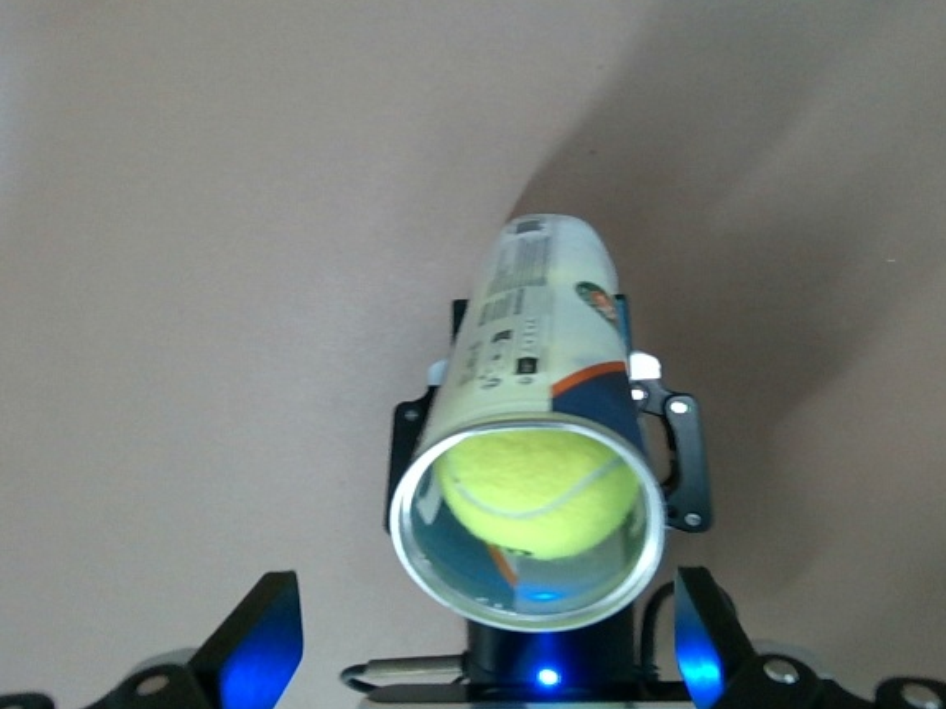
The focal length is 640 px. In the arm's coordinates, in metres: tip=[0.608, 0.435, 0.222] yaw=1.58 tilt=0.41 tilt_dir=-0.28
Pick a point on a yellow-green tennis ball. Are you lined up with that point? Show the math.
Yellow-green tennis ball: pixel (538, 492)
Where the gripper would land: (499, 526)
Offset right in the image: about 0.011 m
Offset up in the image: about 0.013 m
Image right, in the arm's axes = (cos(yaw), sin(yaw)) = (cos(1.58), sin(1.58)) = (-0.009, 1.000)
Image up, in the arm's axes = (-sin(yaw), cos(yaw)) = (-1.000, -0.009)
Move = offset right * image right + offset up * image up = 0.011 * (-0.009, 1.000) + 0.013 * (-1.000, -0.009) = (-0.013, 0.011) m
New position = tip + move = (0.608, 0.435) + (-0.013, 0.011) = (0.595, 0.446) m
Length of the move = sqrt((-0.013)^2 + 0.011^2) = 0.017 m
Lined up (within 0.02 m)? 0.017 < 0.02, so yes
